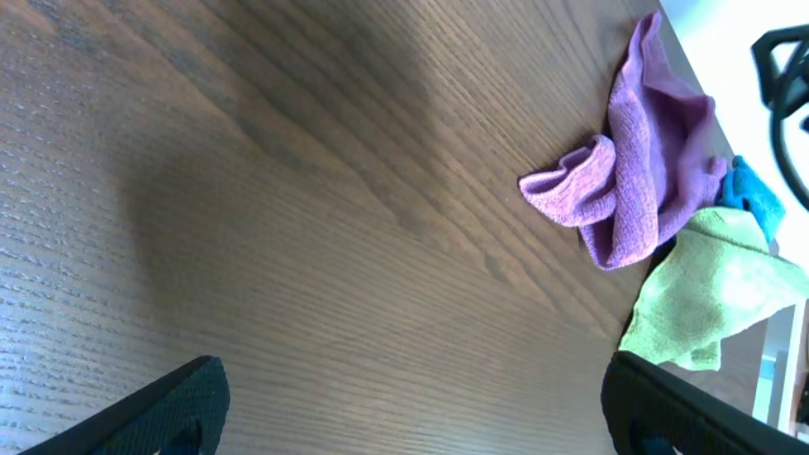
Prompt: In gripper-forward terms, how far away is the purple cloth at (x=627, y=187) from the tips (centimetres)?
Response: 24.5 cm

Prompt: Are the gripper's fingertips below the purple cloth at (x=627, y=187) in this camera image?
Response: yes

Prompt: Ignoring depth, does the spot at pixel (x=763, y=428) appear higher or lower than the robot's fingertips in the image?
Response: lower

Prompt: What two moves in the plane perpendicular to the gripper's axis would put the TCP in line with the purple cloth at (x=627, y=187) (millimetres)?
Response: right 180 mm, down 45 mm

